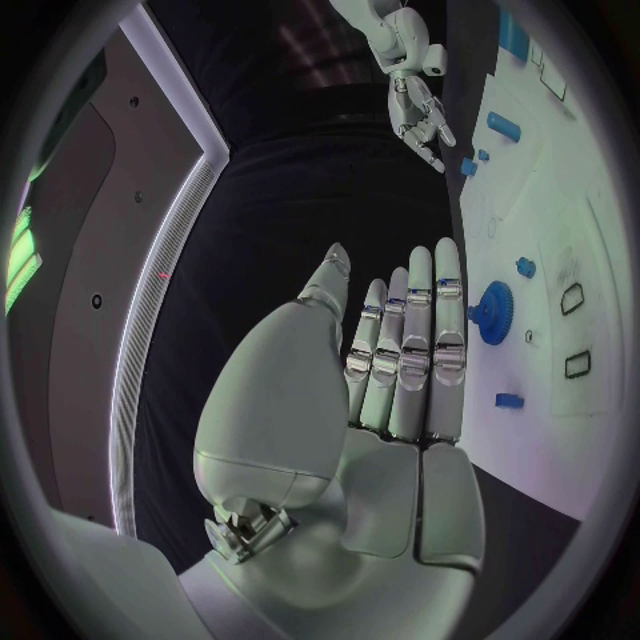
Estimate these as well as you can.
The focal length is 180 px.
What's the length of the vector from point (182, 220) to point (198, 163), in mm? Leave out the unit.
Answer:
458
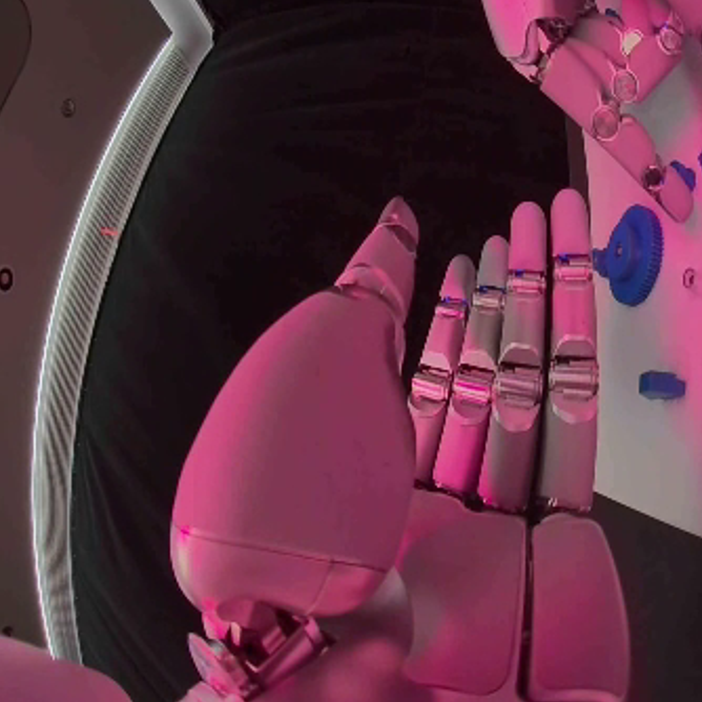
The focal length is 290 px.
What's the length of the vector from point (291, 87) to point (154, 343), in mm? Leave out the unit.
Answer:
849
